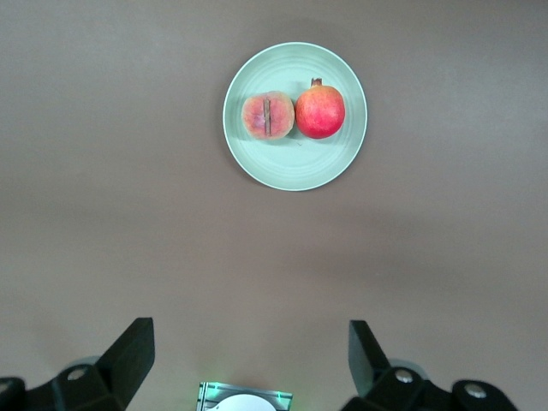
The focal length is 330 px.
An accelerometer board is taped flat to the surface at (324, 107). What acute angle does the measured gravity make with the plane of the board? 84 deg.
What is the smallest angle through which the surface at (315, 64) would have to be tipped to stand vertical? 72 deg.
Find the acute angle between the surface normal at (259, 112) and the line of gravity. 13 deg.
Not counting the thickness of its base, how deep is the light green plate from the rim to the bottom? 2 centimeters.
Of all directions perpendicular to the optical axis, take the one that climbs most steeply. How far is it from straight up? 75 deg.
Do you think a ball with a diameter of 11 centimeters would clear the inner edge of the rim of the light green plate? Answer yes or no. Yes.
